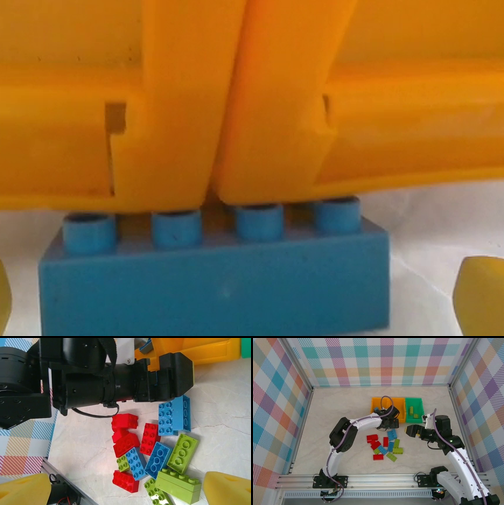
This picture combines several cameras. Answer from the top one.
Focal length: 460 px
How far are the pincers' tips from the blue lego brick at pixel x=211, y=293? 1.2 centimetres
